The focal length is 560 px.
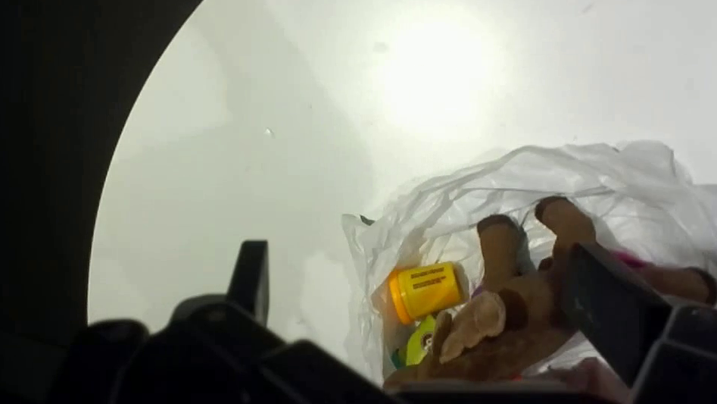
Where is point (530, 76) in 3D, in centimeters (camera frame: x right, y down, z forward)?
(14.4, -10.6, 48.0)

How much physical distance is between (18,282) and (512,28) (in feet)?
6.113

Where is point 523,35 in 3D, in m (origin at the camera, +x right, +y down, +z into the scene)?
(0.138, -0.141, 0.477)

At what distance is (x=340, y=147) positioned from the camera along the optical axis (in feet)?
1.792

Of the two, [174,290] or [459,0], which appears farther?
[174,290]

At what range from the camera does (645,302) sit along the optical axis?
0.132 metres

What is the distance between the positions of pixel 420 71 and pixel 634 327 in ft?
1.325

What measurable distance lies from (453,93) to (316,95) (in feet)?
0.441

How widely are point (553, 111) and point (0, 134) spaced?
1816mm

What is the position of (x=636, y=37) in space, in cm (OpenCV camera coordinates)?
(21.7, -12.9, 45.1)

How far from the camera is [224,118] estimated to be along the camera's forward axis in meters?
0.587

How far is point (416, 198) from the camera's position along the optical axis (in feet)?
1.619

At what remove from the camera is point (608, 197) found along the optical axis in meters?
0.461

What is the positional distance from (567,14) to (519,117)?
8.9 centimetres

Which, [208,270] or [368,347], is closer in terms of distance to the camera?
[368,347]

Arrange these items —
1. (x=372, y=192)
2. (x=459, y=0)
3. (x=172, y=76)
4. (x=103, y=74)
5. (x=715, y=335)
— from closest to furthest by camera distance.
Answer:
(x=715, y=335), (x=459, y=0), (x=372, y=192), (x=172, y=76), (x=103, y=74)

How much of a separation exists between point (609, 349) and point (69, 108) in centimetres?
176.0

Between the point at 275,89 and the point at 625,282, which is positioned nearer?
the point at 625,282

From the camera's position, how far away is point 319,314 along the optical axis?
1.895 ft

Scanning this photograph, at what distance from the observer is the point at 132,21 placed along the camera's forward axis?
147.8 centimetres

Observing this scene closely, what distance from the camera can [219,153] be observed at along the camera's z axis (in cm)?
59.5

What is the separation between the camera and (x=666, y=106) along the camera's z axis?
1.481 feet

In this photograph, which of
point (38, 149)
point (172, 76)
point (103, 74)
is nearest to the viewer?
point (172, 76)
